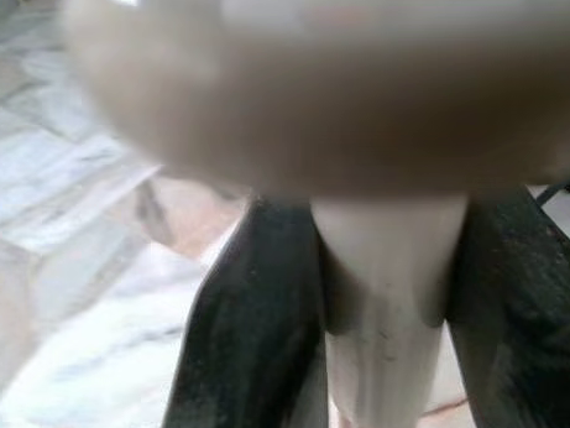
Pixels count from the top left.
the spot at pixel x=428, y=155 depth estimate (millimeters)	69
depth of the spot at pixel x=471, y=108 (millimeters)	63
the spot at pixel x=439, y=56 vs the spot at pixel x=163, y=238 nearer	spot at pixel x=439, y=56
depth of the spot at pixel x=442, y=1 (millimeters)	63
camera depth of the spot at pixel x=442, y=52 (millimeters)	62
